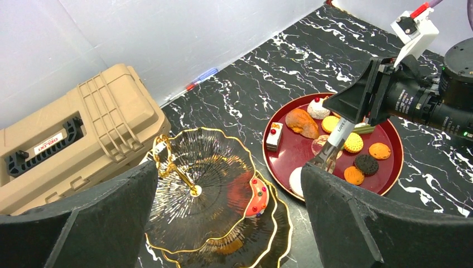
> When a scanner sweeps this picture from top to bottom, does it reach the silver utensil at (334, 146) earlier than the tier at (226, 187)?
Yes
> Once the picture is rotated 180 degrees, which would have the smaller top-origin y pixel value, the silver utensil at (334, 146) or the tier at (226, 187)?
The tier
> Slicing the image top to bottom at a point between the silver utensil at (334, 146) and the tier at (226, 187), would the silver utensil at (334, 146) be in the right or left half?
Right
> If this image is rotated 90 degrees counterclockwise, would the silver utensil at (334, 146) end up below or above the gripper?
Above
